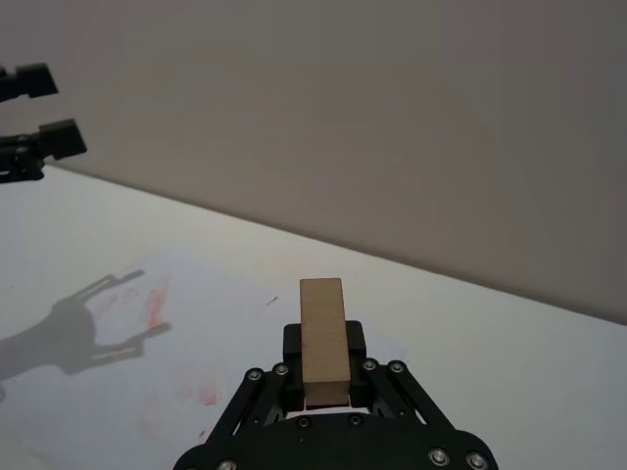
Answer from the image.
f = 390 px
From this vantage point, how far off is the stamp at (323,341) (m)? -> 0.151 meters or so.
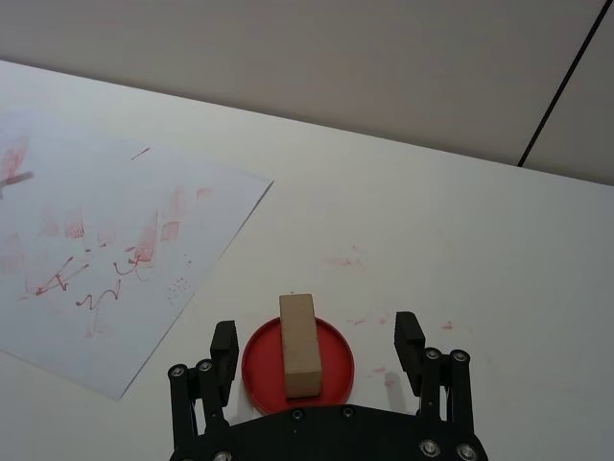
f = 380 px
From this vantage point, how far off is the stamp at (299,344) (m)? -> 0.200 meters or so.
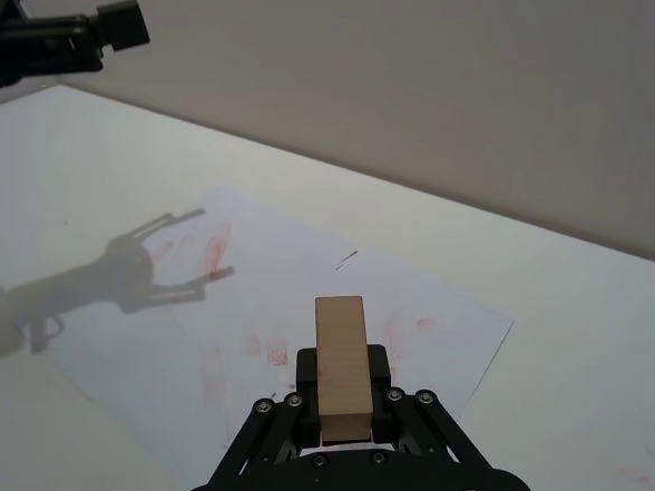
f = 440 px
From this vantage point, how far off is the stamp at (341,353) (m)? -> 0.154 meters or so.
